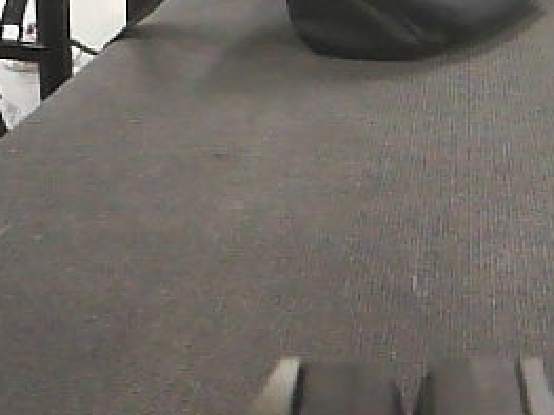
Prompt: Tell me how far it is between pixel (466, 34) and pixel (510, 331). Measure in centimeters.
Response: About 38 cm.

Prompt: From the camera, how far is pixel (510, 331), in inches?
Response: About 16 in.

